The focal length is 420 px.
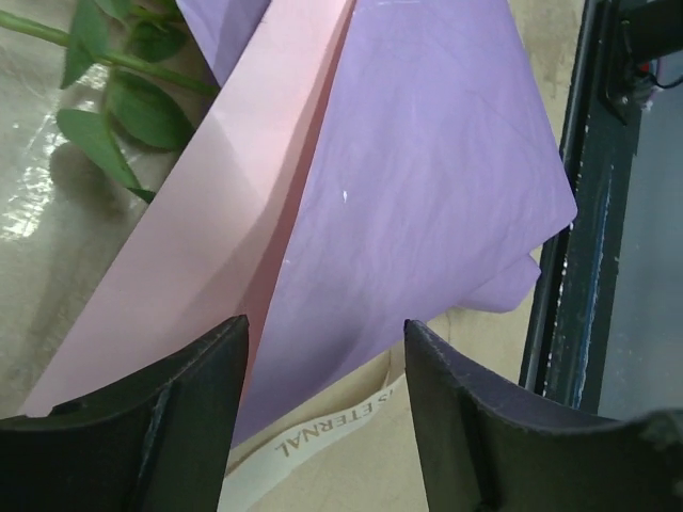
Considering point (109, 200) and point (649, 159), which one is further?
point (649, 159)

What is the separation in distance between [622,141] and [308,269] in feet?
1.640

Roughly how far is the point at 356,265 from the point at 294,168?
0.149 feet

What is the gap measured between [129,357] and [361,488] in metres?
0.179

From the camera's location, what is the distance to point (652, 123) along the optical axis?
55.4 cm

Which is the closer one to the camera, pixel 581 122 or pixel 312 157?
pixel 312 157

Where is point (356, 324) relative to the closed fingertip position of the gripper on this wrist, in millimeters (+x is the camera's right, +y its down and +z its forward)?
(12, 3, 24)

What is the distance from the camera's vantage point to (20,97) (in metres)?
0.159

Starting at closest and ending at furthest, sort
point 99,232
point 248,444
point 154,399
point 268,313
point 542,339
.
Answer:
point 154,399
point 268,313
point 99,232
point 248,444
point 542,339

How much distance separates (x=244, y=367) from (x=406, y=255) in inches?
3.25

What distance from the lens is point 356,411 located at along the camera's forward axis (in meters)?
0.253

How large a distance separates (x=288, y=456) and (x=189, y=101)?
0.189 metres

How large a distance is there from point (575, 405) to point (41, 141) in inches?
18.62

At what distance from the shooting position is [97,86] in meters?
0.174

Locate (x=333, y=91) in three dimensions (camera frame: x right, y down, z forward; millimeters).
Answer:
(-6, -67, 164)

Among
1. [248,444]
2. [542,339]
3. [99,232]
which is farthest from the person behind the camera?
[542,339]

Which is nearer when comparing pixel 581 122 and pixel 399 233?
pixel 399 233

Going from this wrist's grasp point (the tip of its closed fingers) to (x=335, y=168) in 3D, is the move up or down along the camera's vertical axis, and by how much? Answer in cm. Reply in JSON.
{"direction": "up", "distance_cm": 6.0}

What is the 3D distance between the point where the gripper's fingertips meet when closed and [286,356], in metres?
0.022

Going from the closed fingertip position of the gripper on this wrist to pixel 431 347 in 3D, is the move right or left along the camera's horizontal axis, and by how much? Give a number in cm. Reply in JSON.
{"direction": "right", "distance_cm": 3.1}

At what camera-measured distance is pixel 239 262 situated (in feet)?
0.496

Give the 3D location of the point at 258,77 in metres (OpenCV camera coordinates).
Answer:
(-0.033, -0.068, 0.154)

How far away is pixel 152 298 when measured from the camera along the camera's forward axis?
0.141 meters

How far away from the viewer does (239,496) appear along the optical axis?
20.8 centimetres

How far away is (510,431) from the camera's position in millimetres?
56

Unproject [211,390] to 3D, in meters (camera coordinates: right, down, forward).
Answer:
(-0.035, 0.033, 0.105)

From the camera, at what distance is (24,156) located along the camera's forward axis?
0.159 m
